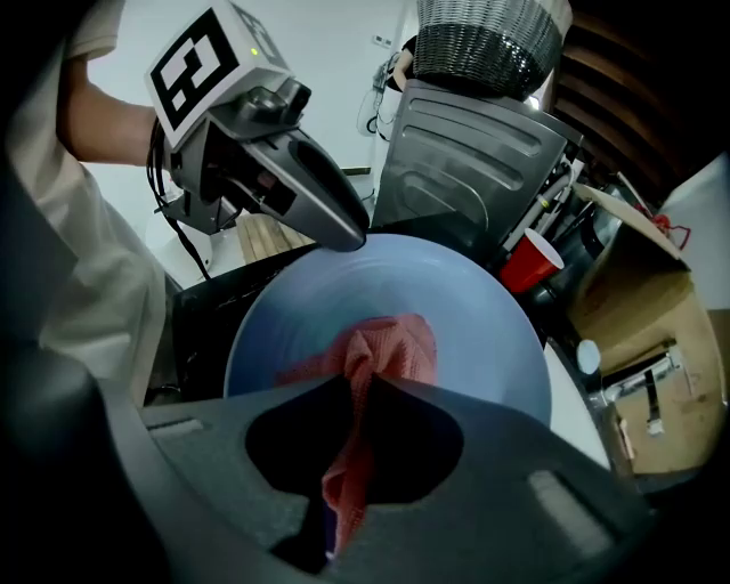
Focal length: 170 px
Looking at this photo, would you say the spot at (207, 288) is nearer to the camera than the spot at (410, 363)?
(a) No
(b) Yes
(a) No
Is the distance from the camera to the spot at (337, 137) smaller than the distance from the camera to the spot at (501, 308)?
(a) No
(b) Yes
(a) No
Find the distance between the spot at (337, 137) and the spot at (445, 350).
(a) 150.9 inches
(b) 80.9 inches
(b) 80.9 inches
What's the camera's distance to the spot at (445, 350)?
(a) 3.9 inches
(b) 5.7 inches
(b) 5.7 inches
